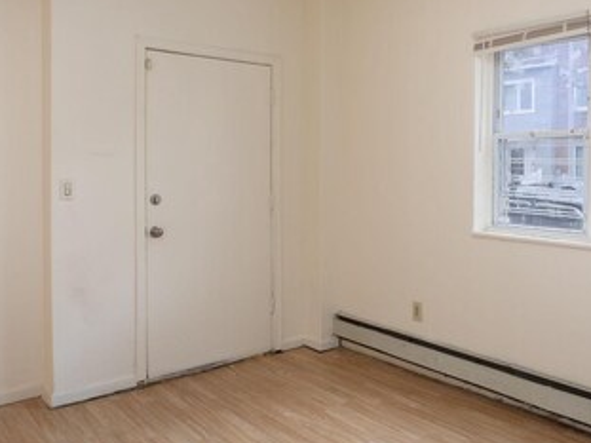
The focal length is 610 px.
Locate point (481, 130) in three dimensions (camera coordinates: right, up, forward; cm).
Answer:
(108, 53, 337)

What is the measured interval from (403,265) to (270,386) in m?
1.10

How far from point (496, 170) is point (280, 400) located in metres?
1.81

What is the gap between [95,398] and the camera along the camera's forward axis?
3.71 meters

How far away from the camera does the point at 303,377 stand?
389cm

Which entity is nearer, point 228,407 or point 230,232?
point 228,407

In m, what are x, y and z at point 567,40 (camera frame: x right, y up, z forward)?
(1.38, 0.92, 2.90)

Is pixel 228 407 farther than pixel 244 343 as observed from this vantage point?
No

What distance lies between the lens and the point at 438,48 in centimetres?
354

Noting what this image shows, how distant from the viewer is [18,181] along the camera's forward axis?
143 inches

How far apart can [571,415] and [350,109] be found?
244 cm

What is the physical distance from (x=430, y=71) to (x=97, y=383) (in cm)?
267

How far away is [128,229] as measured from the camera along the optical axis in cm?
379

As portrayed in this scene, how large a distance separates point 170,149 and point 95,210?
0.56m

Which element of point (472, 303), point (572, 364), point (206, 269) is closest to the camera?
point (572, 364)

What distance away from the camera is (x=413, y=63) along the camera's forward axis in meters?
3.72

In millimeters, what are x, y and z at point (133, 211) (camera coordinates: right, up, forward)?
(-930, 61, 3798)

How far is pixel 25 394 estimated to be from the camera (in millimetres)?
3721

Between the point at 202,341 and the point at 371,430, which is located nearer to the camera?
the point at 371,430

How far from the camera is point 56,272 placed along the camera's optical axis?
3589mm

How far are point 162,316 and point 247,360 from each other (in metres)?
0.69

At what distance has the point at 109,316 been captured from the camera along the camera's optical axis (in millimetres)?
3764

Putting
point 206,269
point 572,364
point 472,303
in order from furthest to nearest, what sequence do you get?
point 206,269, point 472,303, point 572,364
